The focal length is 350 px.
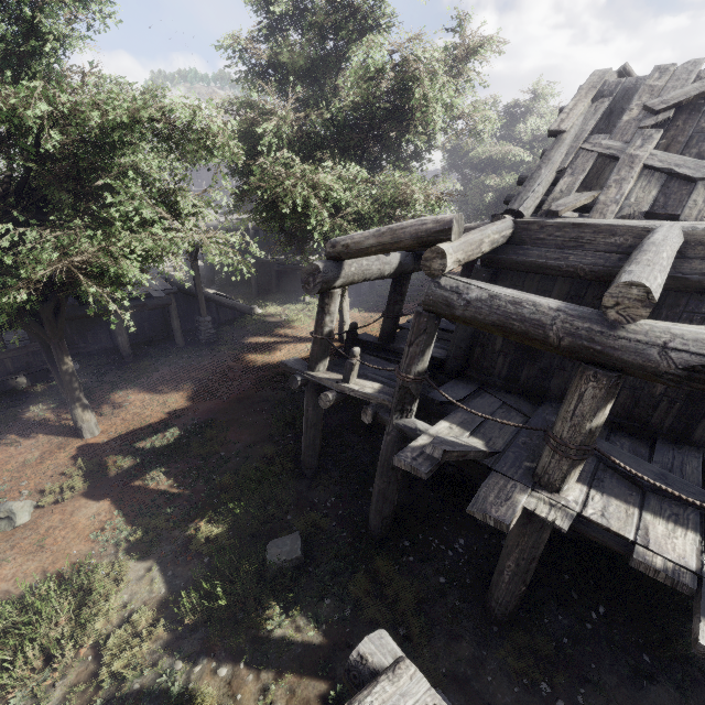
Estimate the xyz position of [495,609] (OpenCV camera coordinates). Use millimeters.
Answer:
(2136, 3851, 5277)

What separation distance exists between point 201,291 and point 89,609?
1337 centimetres

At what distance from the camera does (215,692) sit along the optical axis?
4656 mm

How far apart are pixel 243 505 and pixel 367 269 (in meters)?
5.42

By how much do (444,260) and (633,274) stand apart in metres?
2.01

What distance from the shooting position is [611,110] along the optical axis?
720 centimetres

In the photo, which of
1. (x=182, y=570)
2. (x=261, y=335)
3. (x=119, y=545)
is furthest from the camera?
(x=261, y=335)

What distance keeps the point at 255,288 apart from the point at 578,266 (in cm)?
2253

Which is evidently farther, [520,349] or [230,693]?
[520,349]

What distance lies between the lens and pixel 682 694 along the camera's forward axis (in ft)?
14.8

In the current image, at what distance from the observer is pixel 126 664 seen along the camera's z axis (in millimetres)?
5164

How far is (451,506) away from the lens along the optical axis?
743 centimetres

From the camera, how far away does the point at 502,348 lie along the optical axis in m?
6.66

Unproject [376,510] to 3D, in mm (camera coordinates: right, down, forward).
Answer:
(441, 2946, 6570)

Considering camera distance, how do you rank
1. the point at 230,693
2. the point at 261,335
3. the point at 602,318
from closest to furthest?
the point at 602,318
the point at 230,693
the point at 261,335

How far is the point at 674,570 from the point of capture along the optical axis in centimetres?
352

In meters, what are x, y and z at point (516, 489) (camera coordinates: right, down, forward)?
(2.05, 1.72, 4.41)

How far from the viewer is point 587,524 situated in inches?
163

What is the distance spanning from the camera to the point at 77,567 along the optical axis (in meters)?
6.26

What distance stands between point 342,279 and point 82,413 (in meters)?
8.99

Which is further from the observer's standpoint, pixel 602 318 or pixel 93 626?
pixel 93 626

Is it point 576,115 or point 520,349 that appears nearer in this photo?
point 520,349

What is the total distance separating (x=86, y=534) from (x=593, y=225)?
1096cm
